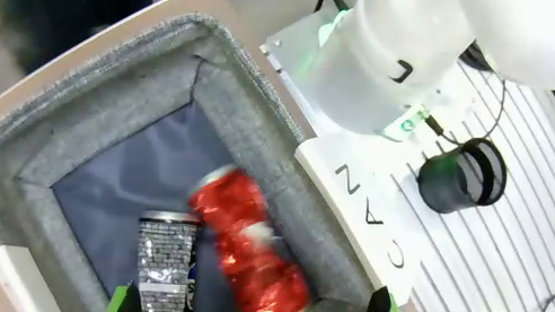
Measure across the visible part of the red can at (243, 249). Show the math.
Physical size ≈ 4.6 cm
Endpoints: (219, 262), (272, 235)
Size in the image = √((272 - 219)² + (262 - 235)²) = 59 px
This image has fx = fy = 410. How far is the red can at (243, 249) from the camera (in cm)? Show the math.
Depth = focal length × physical size / size in the image = 410 × 4.6 / 59 = 32.0 cm
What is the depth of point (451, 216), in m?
0.509
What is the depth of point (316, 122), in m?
0.519
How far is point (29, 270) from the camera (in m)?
0.272
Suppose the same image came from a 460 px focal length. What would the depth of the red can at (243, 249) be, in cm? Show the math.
Depth = focal length × physical size / size in the image = 460 × 4.6 / 59 = 35.9 cm
